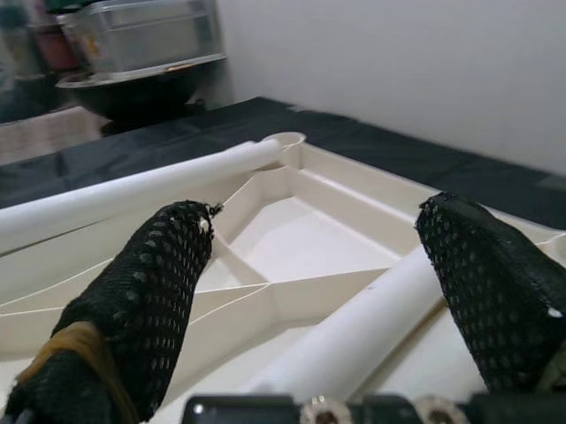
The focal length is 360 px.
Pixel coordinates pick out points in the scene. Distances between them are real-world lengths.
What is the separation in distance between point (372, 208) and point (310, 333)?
0.154m

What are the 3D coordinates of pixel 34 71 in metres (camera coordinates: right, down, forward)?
(-0.634, -0.351, 0.910)

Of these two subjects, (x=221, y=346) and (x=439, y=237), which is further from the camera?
(x=221, y=346)

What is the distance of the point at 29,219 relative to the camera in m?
0.251

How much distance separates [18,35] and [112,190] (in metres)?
0.891

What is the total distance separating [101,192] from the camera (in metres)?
0.277

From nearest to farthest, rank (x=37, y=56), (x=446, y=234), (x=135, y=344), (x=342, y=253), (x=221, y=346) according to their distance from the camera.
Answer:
(x=135, y=344) → (x=446, y=234) → (x=221, y=346) → (x=342, y=253) → (x=37, y=56)

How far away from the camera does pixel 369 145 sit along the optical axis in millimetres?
451

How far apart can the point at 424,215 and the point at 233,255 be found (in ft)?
0.578

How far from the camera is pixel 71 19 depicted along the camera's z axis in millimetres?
832

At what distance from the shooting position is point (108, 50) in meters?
0.742

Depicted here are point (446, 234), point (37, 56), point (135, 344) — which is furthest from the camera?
point (37, 56)

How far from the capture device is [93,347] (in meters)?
0.054

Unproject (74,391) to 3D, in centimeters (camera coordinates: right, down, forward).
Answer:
(-3.0, 2.7, 5.1)

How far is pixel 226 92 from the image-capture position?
2.933ft

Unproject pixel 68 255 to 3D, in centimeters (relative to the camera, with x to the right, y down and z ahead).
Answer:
(-16.1, 3.6, 26.7)

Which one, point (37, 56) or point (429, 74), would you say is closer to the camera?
point (429, 74)

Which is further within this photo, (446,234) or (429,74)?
(429,74)

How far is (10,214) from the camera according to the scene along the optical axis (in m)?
0.248

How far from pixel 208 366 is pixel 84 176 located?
37.8cm

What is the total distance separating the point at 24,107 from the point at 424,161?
1003 mm

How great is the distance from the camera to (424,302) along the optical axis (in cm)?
17.3

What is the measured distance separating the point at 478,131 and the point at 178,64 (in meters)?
0.624
